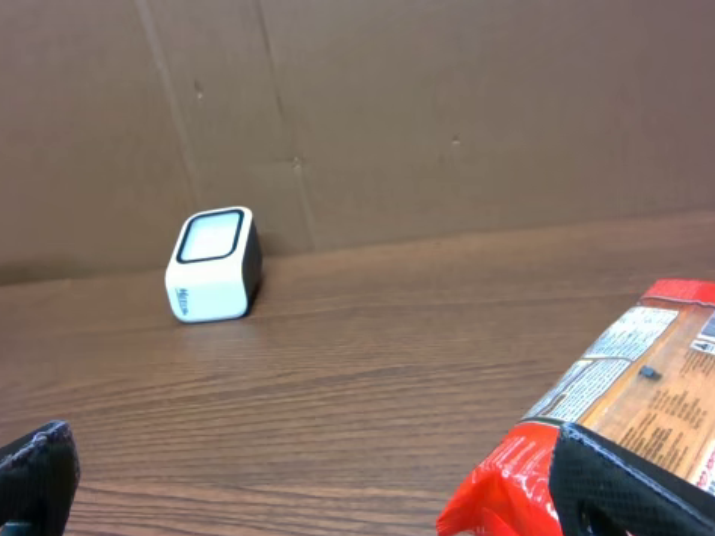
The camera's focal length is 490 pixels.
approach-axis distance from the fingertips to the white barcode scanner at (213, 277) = 40 centimeters.
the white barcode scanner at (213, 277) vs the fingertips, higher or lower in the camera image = Higher.
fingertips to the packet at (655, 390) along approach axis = 14 centimeters.
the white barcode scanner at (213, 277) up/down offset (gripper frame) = Down: 15 centimeters.
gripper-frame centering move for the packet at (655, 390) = Right: 18 centimeters; down: 10 centimeters.
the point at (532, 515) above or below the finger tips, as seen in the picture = Below.
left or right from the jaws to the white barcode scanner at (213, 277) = Left.
